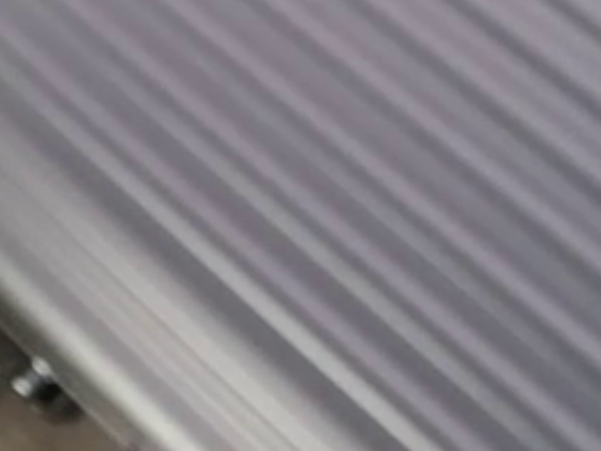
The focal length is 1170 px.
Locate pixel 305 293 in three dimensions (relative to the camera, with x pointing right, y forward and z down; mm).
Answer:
(0, 79, 5)

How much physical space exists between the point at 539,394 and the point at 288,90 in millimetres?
28

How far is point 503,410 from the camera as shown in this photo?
3.01 inches

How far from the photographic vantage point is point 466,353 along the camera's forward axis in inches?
3.06

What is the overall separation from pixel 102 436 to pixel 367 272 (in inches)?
3.07

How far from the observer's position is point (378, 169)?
8.2 cm

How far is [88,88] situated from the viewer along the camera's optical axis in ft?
0.27

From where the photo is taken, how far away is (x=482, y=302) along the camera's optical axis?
0.258 ft

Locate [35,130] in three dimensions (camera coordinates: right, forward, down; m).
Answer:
(-0.019, 0.082, -0.007)

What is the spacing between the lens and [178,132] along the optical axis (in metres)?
0.08

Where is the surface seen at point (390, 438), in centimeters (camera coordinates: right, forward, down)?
(0.6, 7.6, 1.4)

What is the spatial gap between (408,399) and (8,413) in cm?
8.6

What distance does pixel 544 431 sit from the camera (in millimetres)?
76

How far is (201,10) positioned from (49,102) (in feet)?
0.04

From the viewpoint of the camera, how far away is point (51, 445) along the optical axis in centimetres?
14.8

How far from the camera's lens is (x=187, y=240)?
0.263 feet
